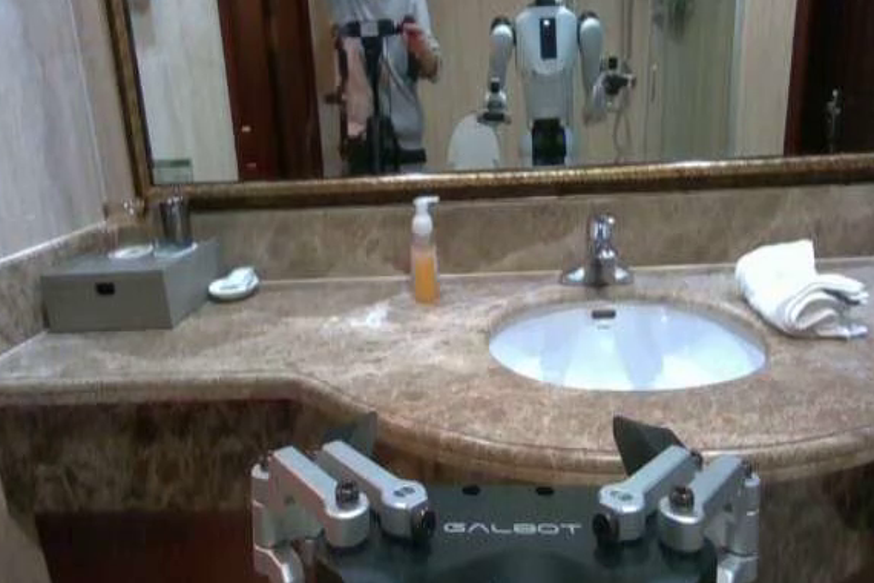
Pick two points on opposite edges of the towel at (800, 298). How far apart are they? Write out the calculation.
Physical size ≈ 13.6 cm
Opposite edges: (799, 334), (803, 239)
Size in the image = √((803 − 799)² + (334 − 239)²) = 95 px
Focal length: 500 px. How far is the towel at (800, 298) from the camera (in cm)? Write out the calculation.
Distance = focal length × physical size ÷ size in the image = 500 × 13.6 ÷ 95 = 71.6 cm
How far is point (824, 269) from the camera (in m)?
0.921
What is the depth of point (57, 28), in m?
0.811
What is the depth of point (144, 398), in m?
0.648
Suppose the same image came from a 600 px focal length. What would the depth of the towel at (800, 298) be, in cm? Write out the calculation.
Distance = focal length × physical size ÷ size in the image = 600 × 13.6 ÷ 95 = 85.9 cm
